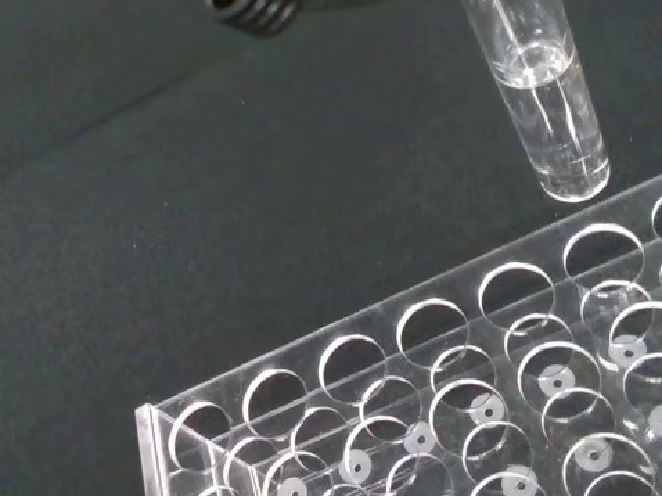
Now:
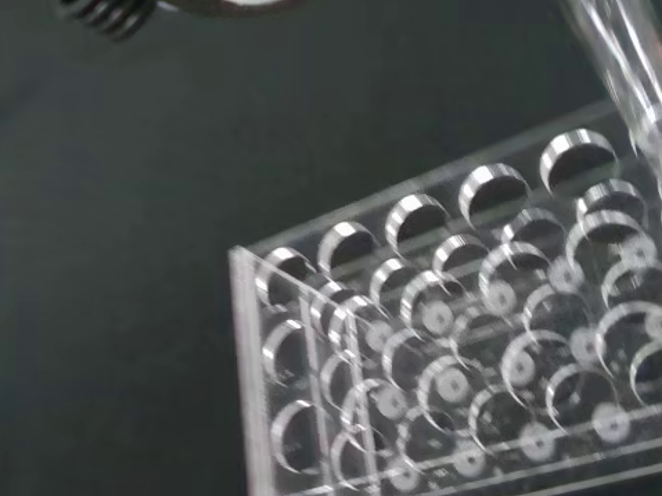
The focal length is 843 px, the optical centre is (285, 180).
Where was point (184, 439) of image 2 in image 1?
out of view
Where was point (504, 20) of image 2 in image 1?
[402, 152]
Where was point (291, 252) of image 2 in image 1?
[206, 404]
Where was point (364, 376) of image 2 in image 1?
out of view
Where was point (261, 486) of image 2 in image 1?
out of view
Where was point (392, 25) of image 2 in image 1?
[285, 156]
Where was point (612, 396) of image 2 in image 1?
out of view
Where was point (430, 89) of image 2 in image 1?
[330, 221]
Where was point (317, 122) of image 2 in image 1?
[209, 257]
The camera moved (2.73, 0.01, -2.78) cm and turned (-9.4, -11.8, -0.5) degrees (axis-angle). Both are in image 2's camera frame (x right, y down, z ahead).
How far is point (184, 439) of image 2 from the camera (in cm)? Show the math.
Match in image 1: out of view, so can't triangulate
Estimated depth ≈ 35.8 cm
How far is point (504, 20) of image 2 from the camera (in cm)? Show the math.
Match in image 1: (402, 152)
Lens distortion: small
With the camera's turn undone = (402, 152) rotated by (9.4, 11.8, 0.5) degrees = (592, 8)
Parallax in x = 592 - 504 = 88 px
Pixels from centre = 592 - 285 = 307 px
Depth = (focal length · move right - pixels from centre · move ahead) / parallax = (843 · 2.73 - 307 · (-2.78)) / 88 = (2301.39 - (-853.46)) / 88 = 3154.85 / 88 = 35.9 cm
